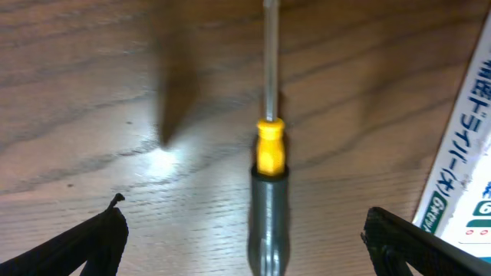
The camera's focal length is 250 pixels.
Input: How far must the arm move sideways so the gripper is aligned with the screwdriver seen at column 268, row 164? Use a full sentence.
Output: For the fingers to line up with the screwdriver seen at column 268, row 164, the hand should shift 0.4 inches right.
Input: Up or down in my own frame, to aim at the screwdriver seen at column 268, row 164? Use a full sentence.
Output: To point right at the screwdriver seen at column 268, row 164, the image-frame shift for the gripper is up.
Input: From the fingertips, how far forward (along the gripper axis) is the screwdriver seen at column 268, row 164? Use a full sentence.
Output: The approach-axis offset between the TCP and the screwdriver seen at column 268, row 164 is 0.8 inches.
